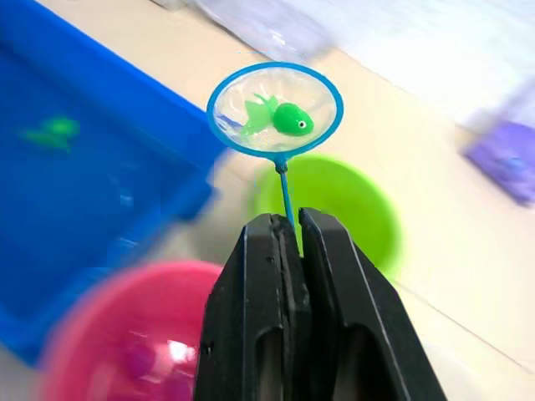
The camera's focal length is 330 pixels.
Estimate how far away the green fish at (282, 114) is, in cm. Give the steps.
Real span ≈ 3.3 cm
Edges: (248, 114), (309, 115)
Span in pixels = √((309 - 248)² + (115 - 114)²) = 61 px
Distance = focal length · real span / span in pixels = 330 · 3.3 / 61 = 17.9 cm
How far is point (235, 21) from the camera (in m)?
0.49
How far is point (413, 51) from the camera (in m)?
0.57
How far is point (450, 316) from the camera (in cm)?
30.9
